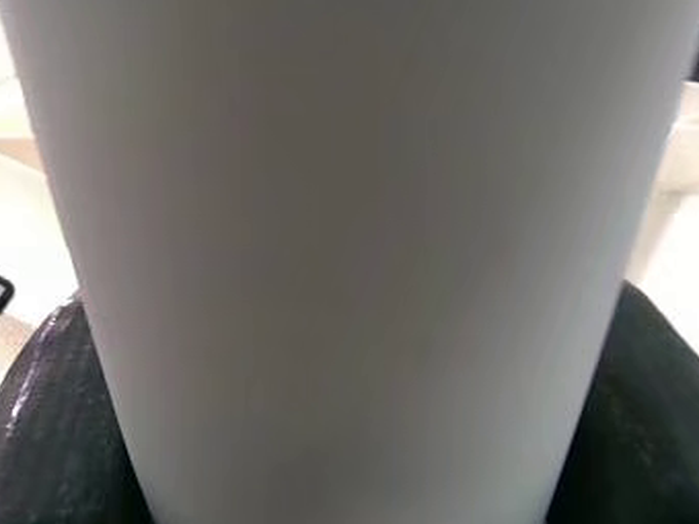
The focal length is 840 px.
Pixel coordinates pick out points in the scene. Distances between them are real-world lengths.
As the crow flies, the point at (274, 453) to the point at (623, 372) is three centimetres.
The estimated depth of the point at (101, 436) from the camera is six centimetres.
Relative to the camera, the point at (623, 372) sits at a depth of seven centimetres.
